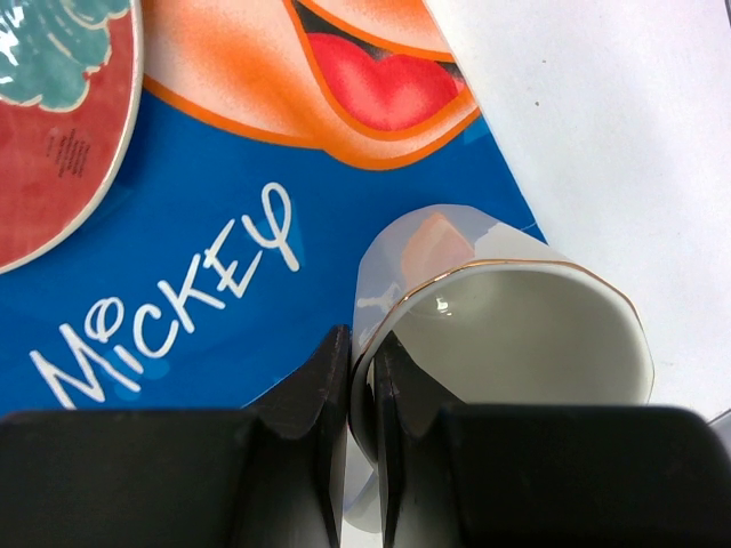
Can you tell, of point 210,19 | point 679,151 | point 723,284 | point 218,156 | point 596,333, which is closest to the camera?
point 596,333

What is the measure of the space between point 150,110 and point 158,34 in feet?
0.103

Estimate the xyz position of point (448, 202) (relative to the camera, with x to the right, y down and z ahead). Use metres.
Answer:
(0.046, -0.037, 0.241)

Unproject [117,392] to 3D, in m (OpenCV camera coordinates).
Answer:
(-0.135, 0.066, 0.247)

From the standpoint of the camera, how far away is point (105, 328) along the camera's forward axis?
232 mm

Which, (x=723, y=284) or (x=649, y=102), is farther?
(x=723, y=284)

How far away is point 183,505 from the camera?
0.101ft

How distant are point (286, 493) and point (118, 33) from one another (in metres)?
0.186

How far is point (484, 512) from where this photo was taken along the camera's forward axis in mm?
31

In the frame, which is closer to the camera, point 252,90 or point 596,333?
point 596,333

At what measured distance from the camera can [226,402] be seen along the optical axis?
0.261m

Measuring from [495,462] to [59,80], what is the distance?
217 millimetres

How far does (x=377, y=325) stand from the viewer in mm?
119

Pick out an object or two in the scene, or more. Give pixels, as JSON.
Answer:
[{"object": "white gold-rimmed cup", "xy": [520, 331]}]

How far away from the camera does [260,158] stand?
0.216 m

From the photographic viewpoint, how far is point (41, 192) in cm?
18.9

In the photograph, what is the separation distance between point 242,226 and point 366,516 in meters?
0.143

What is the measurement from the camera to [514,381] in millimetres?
175
